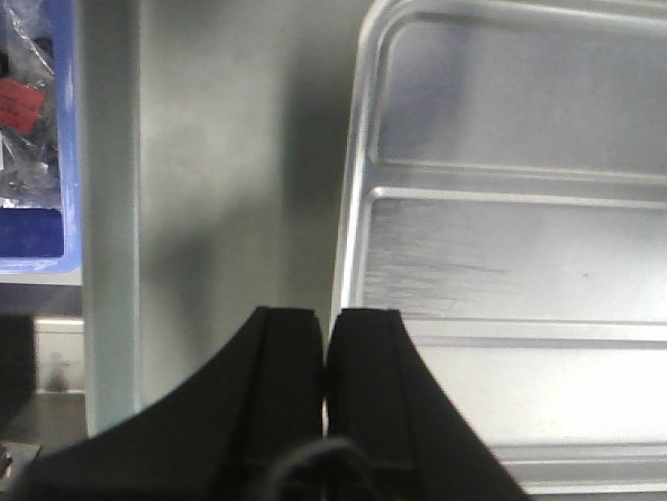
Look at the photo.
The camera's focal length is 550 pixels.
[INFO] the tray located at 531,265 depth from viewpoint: 174 millimetres
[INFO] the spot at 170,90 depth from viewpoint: 148 millimetres
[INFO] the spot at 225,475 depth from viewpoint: 63 millimetres
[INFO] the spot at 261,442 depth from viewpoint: 75 millimetres
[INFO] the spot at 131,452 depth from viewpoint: 64 millimetres
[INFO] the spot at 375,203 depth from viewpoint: 160 millimetres
